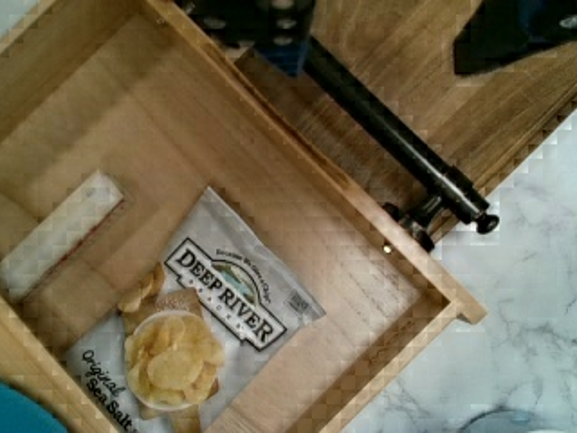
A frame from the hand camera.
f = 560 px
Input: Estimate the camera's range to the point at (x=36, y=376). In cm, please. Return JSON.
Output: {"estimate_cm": 34.2}
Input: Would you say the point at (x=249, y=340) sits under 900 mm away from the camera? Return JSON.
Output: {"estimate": true}
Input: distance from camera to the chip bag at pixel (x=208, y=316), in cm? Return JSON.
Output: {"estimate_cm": 40.8}
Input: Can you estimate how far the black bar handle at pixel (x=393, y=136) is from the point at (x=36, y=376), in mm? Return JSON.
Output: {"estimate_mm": 281}
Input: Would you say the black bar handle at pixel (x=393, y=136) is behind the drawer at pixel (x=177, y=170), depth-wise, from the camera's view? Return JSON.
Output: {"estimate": false}
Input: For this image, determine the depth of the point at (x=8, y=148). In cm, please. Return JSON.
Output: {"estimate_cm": 46.1}
